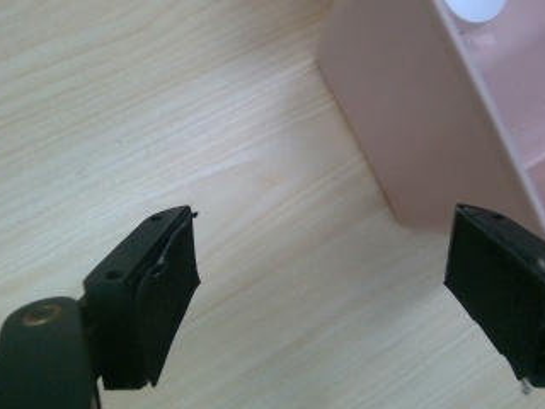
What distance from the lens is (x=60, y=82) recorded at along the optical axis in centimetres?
22.0

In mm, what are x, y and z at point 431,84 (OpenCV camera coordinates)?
(61, -46, 138)

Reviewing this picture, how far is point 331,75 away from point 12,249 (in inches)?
8.38

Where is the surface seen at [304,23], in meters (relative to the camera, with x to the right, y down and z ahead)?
(0.021, -0.117, 0.238)

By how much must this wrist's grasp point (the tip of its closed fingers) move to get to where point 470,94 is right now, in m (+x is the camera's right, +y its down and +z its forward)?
(0.053, -0.044, 0.008)

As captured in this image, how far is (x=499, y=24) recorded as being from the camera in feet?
0.834

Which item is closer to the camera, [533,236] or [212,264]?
[533,236]

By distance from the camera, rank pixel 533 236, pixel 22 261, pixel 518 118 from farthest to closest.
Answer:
pixel 518 118 → pixel 22 261 → pixel 533 236

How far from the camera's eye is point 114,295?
66 mm

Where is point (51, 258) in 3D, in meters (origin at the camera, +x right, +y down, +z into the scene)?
(-0.128, 0.031, 0.218)

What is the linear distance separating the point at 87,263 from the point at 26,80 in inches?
4.39

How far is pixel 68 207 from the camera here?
22.0cm

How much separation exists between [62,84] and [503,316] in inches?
9.59

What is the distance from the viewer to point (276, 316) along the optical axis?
233 millimetres

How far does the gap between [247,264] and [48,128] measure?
142 mm

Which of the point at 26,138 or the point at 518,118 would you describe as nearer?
the point at 26,138

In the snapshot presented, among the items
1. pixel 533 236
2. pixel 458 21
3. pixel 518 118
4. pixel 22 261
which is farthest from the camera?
pixel 518 118

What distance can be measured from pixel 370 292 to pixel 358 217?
0.164ft

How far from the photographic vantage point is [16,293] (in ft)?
0.709

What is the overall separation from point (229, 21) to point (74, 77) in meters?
0.099

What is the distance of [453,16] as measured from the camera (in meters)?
0.194

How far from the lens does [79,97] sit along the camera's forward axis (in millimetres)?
222

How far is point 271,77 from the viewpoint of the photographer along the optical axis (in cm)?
23.5

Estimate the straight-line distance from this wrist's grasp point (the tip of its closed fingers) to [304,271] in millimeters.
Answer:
128

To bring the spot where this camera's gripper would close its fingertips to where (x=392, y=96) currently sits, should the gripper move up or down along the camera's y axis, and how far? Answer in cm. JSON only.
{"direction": "up", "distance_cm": 5.8}

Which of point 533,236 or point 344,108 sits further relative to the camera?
point 344,108

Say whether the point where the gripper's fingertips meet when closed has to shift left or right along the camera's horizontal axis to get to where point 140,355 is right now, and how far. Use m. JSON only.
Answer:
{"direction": "left", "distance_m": 0.039}
